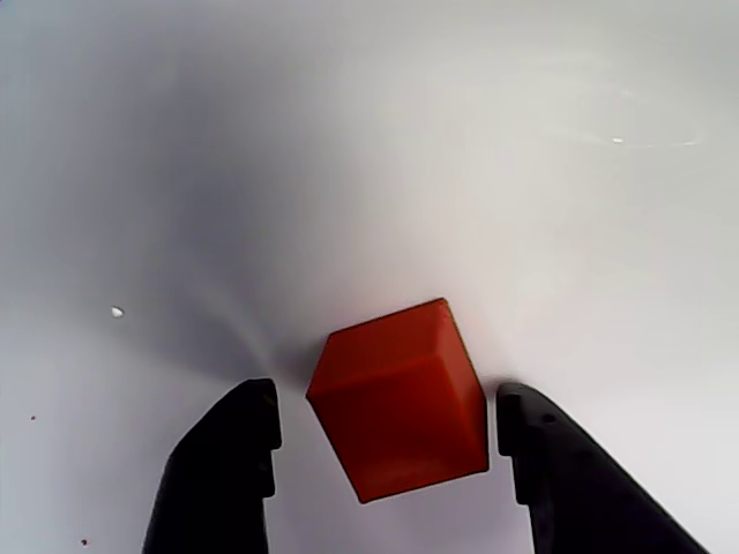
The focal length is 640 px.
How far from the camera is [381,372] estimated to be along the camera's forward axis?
0.092 m

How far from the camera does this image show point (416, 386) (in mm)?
92

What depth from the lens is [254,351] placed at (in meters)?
0.114

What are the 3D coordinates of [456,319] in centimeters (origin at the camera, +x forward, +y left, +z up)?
(10.7, -0.7, -0.8)

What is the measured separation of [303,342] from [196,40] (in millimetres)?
57

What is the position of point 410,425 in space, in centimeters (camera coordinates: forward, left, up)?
(9.4, 0.1, -2.3)

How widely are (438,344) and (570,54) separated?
49 mm

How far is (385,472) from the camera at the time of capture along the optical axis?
98 millimetres

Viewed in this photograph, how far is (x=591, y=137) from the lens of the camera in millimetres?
94

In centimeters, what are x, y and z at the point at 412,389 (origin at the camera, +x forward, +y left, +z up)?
(9.2, 0.0, -1.7)

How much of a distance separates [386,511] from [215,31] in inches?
3.90

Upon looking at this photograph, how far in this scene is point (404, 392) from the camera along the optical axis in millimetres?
93

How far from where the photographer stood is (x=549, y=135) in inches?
3.73

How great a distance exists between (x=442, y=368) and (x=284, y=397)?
0.040 metres

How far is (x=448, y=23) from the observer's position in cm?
9.1

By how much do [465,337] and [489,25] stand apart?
0.171 feet

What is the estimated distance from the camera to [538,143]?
0.095m
